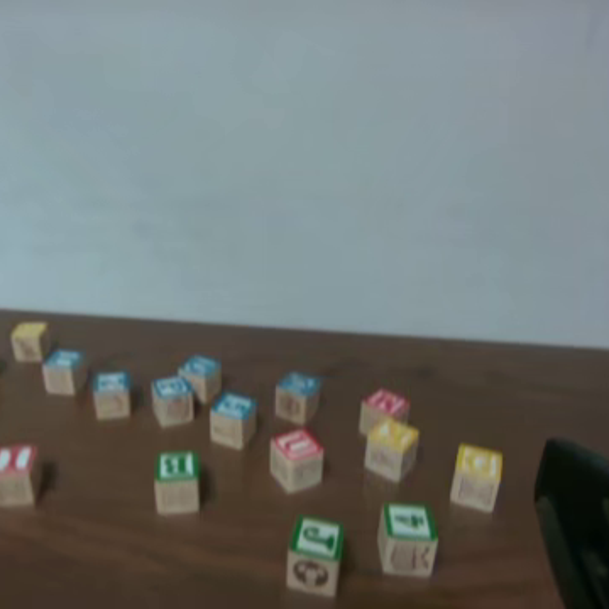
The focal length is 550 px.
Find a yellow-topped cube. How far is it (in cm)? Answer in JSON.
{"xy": [479, 462], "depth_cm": 39.5}
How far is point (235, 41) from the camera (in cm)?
55.1
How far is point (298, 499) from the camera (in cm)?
40.3
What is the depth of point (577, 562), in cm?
8.4
